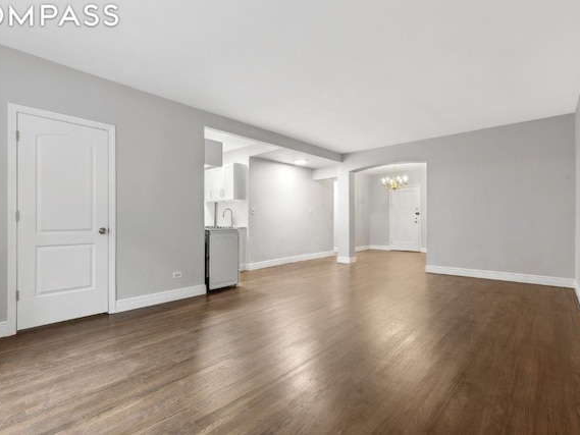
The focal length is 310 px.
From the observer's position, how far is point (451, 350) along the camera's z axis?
2.49 m

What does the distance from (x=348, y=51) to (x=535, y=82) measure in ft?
7.83

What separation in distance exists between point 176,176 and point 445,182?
477cm

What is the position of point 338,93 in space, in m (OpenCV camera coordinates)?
(0.60, -1.54, 3.84)

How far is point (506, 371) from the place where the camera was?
7.13ft

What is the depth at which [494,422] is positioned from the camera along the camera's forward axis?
1.62m

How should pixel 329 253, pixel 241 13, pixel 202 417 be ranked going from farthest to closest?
1. pixel 329 253
2. pixel 241 13
3. pixel 202 417

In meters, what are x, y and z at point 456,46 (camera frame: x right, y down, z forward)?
(1.49, -1.54, 2.84)

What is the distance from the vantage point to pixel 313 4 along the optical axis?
2.25m

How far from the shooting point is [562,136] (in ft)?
15.9

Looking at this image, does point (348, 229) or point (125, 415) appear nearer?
point (125, 415)

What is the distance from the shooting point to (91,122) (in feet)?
10.7

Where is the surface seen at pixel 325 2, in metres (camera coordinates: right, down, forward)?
(0.25, -1.55, 2.23)

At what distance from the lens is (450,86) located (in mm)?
3690

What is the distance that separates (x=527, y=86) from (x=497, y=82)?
453 millimetres

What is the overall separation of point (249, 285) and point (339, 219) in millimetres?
3375

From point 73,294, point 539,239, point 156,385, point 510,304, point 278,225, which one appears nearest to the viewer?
point 156,385

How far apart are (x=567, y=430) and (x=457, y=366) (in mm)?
682

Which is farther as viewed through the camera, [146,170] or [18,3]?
[146,170]

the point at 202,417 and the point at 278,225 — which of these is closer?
the point at 202,417

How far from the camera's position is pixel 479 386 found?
1.97 m

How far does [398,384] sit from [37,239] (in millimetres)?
3391

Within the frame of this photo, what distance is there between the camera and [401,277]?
557 centimetres
